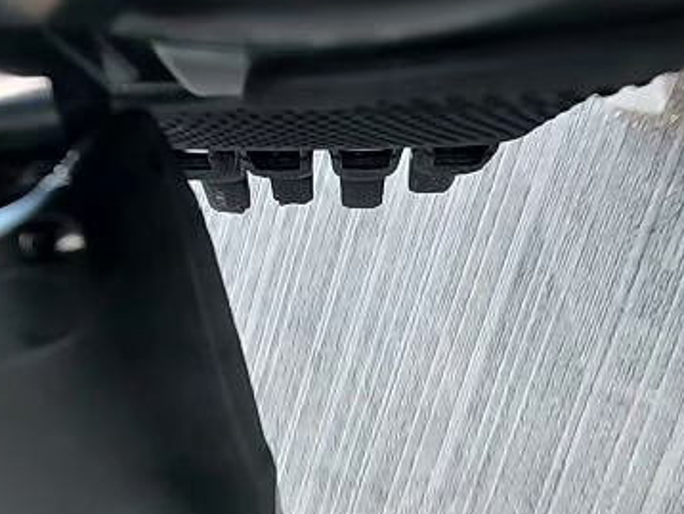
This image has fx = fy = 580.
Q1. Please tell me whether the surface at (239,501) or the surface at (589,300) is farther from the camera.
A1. surface at (589,300)

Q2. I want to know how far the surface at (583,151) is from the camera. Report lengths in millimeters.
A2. 635

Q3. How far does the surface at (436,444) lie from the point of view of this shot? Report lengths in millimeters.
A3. 671

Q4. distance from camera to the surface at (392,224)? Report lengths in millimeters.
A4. 735

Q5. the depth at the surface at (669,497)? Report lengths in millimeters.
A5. 552

